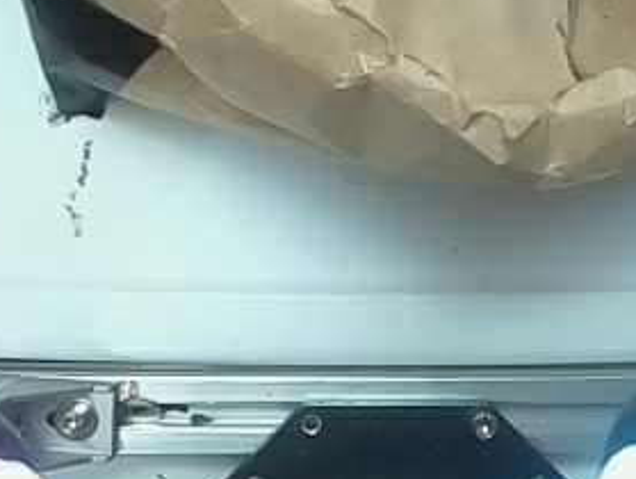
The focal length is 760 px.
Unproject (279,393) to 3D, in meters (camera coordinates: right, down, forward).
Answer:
(-0.014, 0.056, 0.277)

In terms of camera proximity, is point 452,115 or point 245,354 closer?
point 452,115

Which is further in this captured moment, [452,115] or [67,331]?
[67,331]

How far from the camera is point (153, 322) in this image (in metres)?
0.276

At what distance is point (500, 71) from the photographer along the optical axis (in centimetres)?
27.9

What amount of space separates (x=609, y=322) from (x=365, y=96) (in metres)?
0.163

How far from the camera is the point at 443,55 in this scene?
0.279 metres

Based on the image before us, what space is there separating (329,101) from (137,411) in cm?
16.2

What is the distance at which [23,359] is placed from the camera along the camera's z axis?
0.914 ft

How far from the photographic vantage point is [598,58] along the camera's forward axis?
27.8cm

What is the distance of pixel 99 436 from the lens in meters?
0.277

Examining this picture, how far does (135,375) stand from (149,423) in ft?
0.060

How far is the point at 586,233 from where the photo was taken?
10.91 inches

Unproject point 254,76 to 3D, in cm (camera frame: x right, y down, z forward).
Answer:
(-1.4, -3.7, 16.8)

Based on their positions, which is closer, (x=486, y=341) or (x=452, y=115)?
(x=452, y=115)

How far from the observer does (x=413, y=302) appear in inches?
10.89

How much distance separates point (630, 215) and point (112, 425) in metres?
0.205

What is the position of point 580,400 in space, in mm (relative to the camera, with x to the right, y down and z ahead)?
(95, 59, 277)

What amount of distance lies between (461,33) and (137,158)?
13.0 centimetres

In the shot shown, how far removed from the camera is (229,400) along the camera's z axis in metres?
0.278

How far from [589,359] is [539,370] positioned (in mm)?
19
